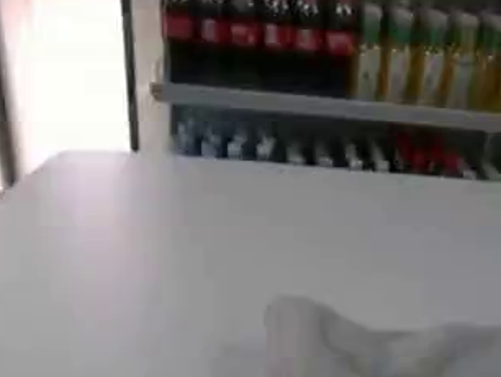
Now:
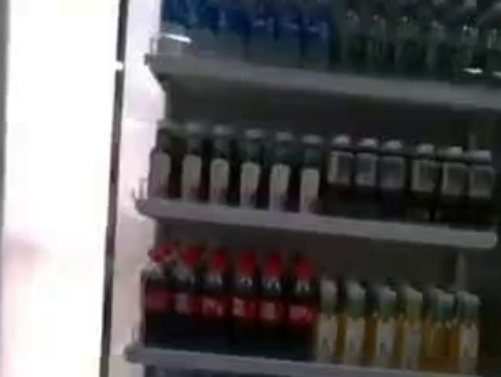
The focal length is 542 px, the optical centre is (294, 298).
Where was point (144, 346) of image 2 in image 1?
[171, 82]
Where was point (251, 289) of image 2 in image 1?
[285, 13]
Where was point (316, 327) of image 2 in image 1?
[356, 59]
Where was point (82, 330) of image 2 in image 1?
[98, 79]
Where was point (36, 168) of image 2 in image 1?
out of view
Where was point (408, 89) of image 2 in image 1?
out of view
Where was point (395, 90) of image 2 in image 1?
out of view
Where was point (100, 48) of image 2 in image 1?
out of view
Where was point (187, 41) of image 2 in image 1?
out of view
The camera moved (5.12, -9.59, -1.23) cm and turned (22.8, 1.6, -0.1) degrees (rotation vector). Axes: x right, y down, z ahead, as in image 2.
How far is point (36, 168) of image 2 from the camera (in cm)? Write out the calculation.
Same point in image 1: out of view, so can't triangulate
Depth by eye ≈ 186.7 cm
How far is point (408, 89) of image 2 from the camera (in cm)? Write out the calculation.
Same point in image 1: out of view, so can't triangulate
Depth by eye ≈ 129.9 cm
